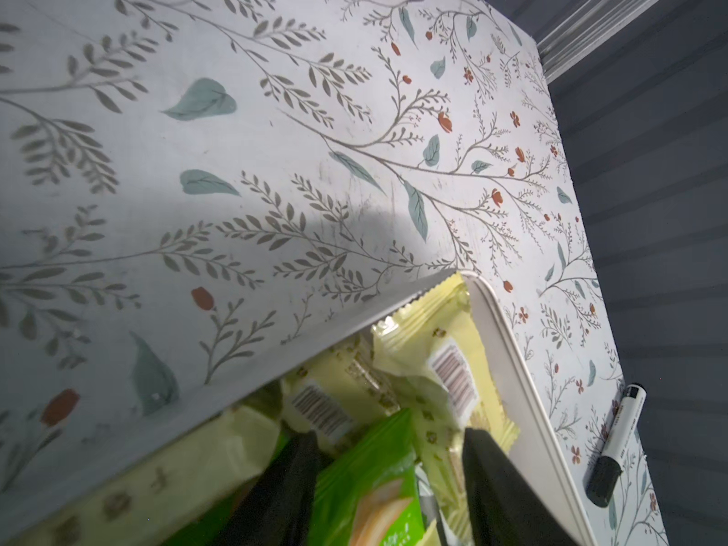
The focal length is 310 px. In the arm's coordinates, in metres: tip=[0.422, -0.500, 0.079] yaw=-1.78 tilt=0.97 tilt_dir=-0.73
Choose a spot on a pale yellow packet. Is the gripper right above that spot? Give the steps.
Pale yellow packet: pixel (430, 357)
Spot straight below the gripper: (352, 437)
Gap right in the image: about 0.014 m
Gap up in the image: about 0.025 m
Image right, in the arm's axes = (cos(yaw), sin(yaw)) = (cos(-1.78), sin(-1.78)) = (-0.208, -0.978)
Image up, in the arm's axes = (-sin(yaw), cos(yaw)) = (0.978, -0.208)
Move = gap right * image right + gap up * image up = 0.014 * (-0.208, -0.978) + 0.025 * (0.978, -0.208) = (0.022, -0.019) m
Goal = tip + move = (0.422, -0.500) + (0.022, -0.019) = (0.444, -0.519) m
Length of the move = sqrt(0.022^2 + (-0.019)^2) = 0.029 m
Lined up (within 0.02 m)? 0.029 >= 0.02, so no
